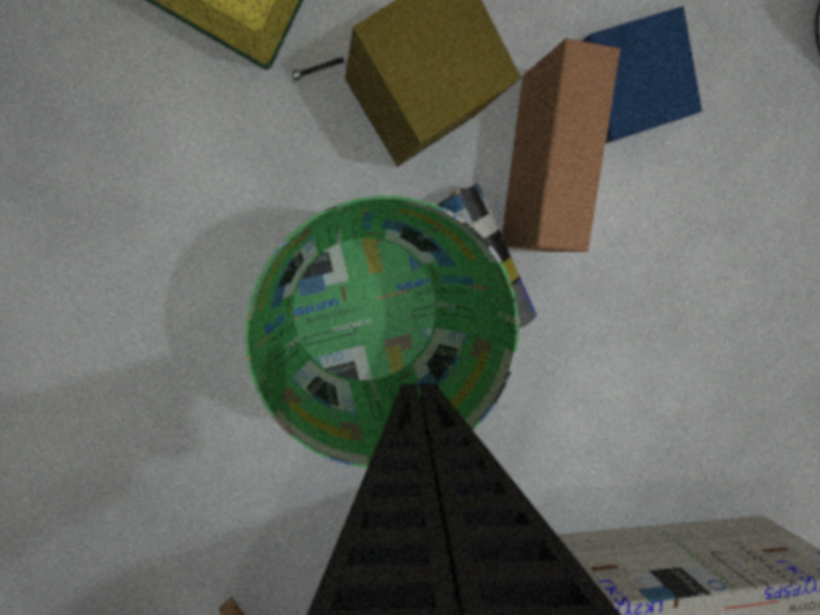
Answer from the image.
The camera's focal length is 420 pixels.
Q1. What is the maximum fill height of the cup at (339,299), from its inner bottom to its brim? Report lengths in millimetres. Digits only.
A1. 65

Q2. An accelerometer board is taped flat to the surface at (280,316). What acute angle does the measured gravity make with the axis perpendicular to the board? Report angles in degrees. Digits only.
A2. 74

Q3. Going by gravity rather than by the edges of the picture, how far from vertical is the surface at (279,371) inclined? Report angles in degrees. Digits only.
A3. 8

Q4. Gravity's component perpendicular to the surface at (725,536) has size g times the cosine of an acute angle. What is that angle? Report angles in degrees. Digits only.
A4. 90

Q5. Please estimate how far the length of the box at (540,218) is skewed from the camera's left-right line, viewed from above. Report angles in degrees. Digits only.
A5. 84

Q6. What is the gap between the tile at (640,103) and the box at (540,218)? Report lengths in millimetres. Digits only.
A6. 10

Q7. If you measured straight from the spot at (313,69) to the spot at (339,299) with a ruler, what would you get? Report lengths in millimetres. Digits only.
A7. 105

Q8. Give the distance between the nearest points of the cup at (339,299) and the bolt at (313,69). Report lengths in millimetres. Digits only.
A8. 70

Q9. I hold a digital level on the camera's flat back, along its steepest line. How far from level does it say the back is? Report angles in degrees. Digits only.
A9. 15

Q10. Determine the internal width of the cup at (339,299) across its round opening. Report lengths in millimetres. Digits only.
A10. 92

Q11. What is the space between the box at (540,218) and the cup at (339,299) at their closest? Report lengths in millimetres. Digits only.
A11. 30

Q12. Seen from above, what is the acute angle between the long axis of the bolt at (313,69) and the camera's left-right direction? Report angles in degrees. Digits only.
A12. 20

